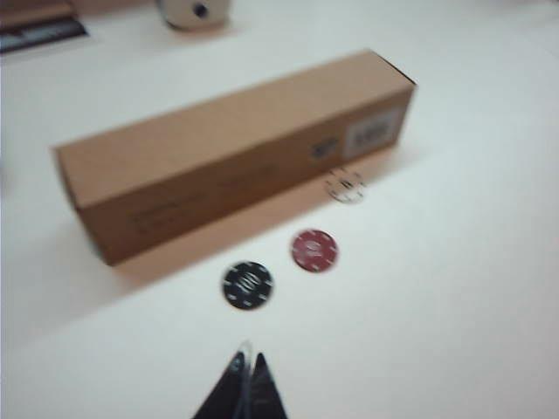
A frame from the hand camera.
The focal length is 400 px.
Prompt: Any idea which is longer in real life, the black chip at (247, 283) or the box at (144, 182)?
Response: the box

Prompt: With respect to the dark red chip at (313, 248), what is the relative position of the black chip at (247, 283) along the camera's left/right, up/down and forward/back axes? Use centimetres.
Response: left: 5.1 cm; down: 2.4 cm; back: 2.1 cm

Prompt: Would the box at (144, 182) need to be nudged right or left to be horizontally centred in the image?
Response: right

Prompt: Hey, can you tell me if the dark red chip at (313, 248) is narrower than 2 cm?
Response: no

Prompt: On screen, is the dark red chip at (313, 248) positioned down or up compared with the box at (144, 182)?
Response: down

